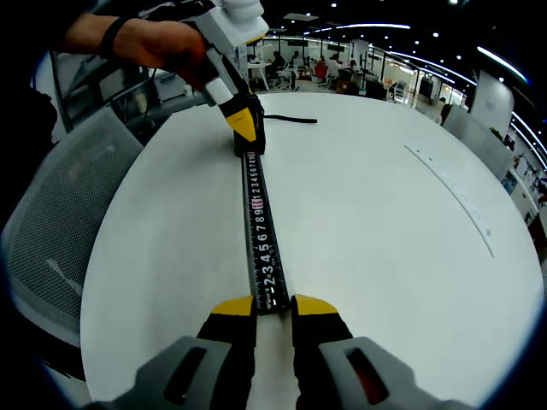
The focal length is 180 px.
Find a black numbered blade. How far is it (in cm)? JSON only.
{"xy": [267, 277], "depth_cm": 12.3}
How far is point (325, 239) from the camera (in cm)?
16.4
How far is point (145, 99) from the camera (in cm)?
85.8
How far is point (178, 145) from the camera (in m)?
0.310
